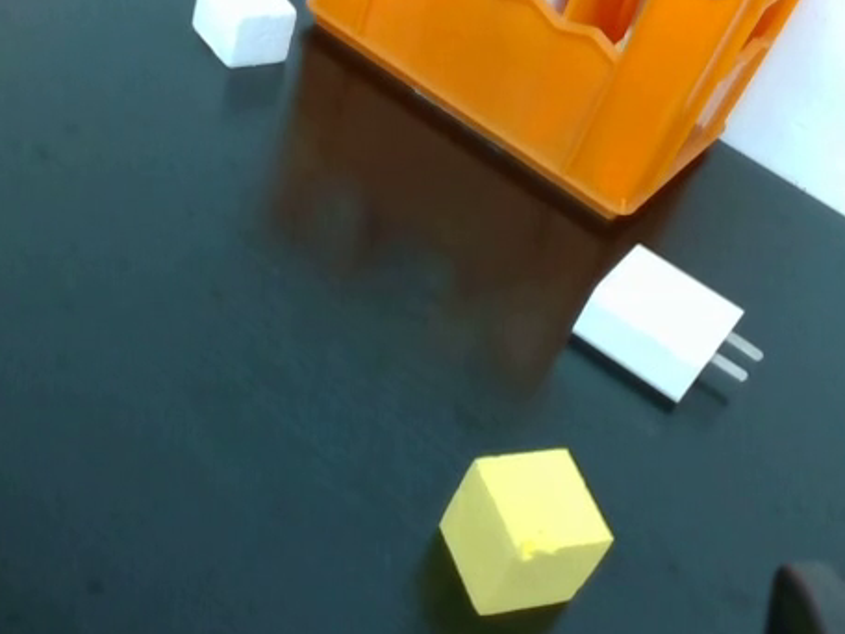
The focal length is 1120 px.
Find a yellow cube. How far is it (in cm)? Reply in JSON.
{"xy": [525, 529], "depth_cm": 33.2}
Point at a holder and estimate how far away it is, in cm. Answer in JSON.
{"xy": [592, 50], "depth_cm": 48.9}
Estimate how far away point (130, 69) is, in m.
0.498
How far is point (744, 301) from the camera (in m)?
0.512
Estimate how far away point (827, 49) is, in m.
0.559
